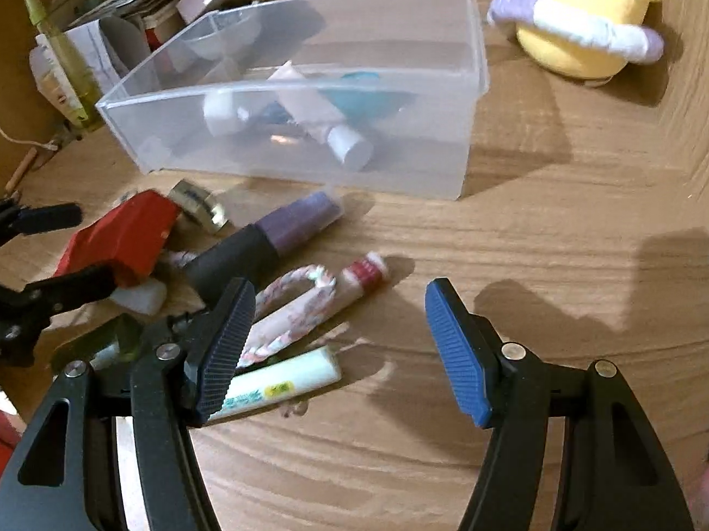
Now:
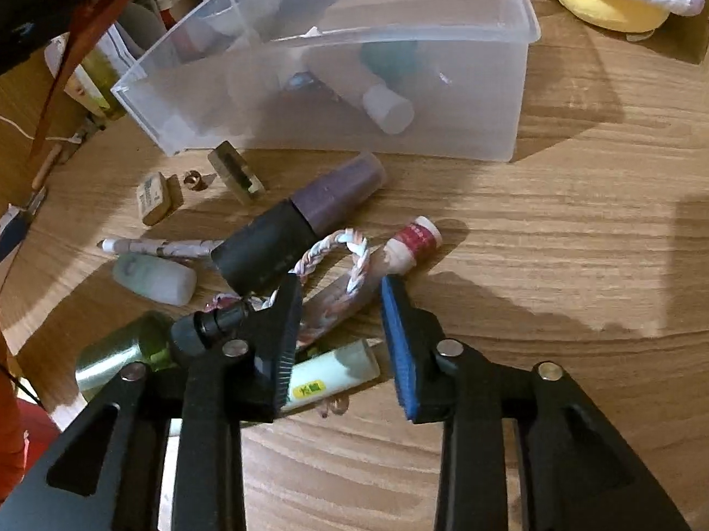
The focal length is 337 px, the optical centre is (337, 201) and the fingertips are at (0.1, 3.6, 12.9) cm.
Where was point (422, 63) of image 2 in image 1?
[383, 104]
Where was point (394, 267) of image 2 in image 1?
[345, 294]
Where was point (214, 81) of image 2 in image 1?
[192, 106]
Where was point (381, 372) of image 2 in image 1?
[342, 376]
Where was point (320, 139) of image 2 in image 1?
[286, 170]
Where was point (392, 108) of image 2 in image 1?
[353, 145]
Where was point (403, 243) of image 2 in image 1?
[354, 274]
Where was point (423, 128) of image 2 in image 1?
[380, 165]
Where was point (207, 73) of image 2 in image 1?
[185, 96]
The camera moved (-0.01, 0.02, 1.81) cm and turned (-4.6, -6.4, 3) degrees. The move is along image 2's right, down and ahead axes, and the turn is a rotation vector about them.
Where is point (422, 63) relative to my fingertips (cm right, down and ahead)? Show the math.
Same point in image 1: (383, 104)
Lens distortion: too large to triangulate
Estimated depth ≈ 12.1 cm
Right of the camera ≈ 3.3 cm
Down from the camera ≈ -5.4 cm
From the fingertips = (right, down, depth) - fingertips = (3.3, -5.4, 12.1) - (0.1, 3.6, 12.9) = (3.2, -9.0, -0.8) cm
Would the fingertips close on that exact spot? no
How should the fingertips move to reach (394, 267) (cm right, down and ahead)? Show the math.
Same point in image 1: (345, 294)
Lens distortion: small
Without the rotation = (345, 294) rotated by (4.6, 6.4, -3) degrees = (387, 265)
Parallax in x = 387 - 394 = -7 px, too small to triangulate
Estimated depth ≈ 12.6 cm
Right of the camera = (x - centre x) · depth / focal length = (394 - 337) · 12.6 / 337 = 2.1 cm
Down from the camera = (y - centre y) · depth / focal length = (267 - 201) · 12.6 / 337 = 2.5 cm
From the fingertips = (right, down, depth) - fingertips = (2.1, 2.5, 12.6) - (0.1, 3.6, 12.9) = (2.0, -1.1, -0.3) cm
Would the fingertips close on that exact spot? maybe
